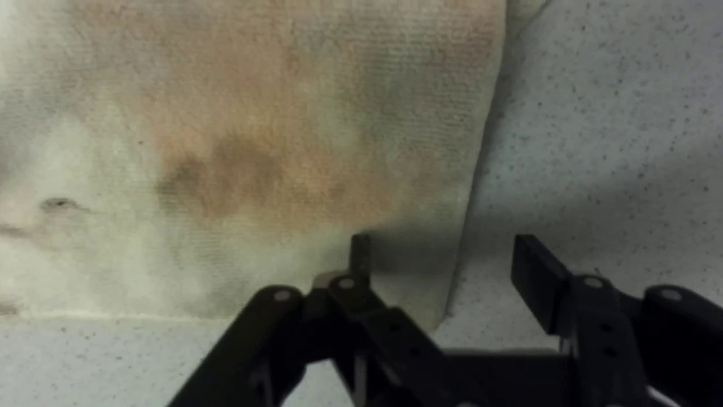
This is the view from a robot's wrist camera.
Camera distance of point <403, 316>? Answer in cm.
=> 10
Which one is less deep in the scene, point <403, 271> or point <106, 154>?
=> point <106, 154>
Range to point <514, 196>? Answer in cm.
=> 18
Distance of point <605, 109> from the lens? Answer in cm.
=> 16
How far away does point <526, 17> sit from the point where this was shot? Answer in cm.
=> 14
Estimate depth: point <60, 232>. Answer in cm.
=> 18
